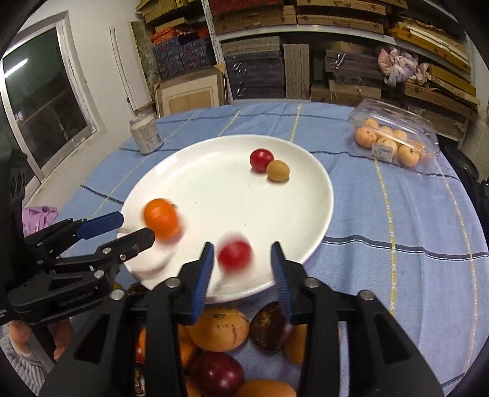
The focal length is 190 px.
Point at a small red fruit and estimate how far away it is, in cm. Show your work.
Position in the image: (260, 157)
Opposite edges: (253, 170), (266, 150)
Size in pixels = sqrt((266 - 253)^2 + (170 - 150)^2) = 24 px
Actual size ≈ 3.3 cm
Distance = focal length * actual size / size in pixels = 190 * 3.3 / 24 = 26.1 cm
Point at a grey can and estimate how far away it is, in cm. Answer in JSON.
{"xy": [143, 129], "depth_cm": 36.0}
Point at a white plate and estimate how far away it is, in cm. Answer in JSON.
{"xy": [219, 197], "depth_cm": 24.3}
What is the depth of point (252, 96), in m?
1.176
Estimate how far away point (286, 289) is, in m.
0.077
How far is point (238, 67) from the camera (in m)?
1.041
